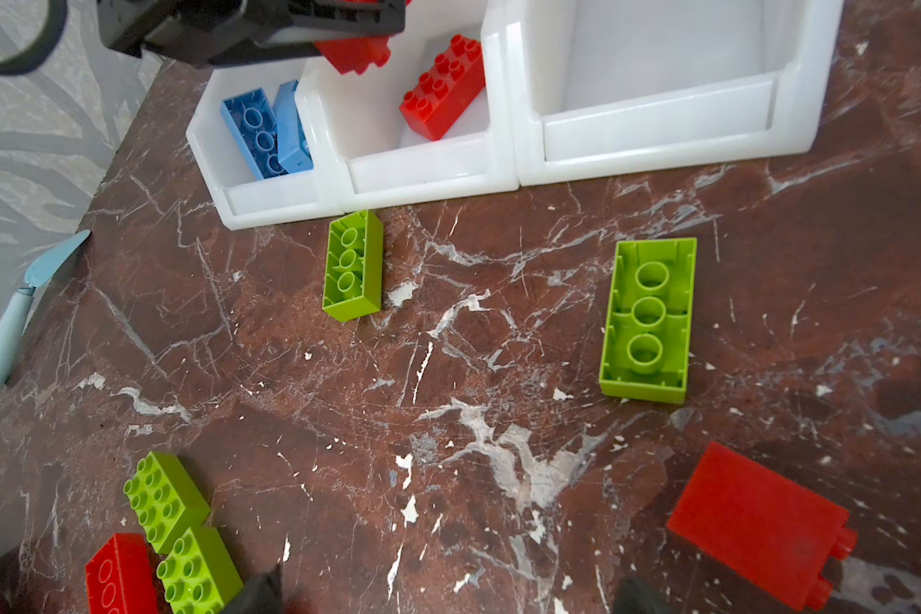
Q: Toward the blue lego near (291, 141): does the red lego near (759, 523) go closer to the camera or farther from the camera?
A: Farther.
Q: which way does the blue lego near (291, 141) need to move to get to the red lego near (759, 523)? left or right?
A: Right.
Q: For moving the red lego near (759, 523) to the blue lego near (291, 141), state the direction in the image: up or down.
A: Up.
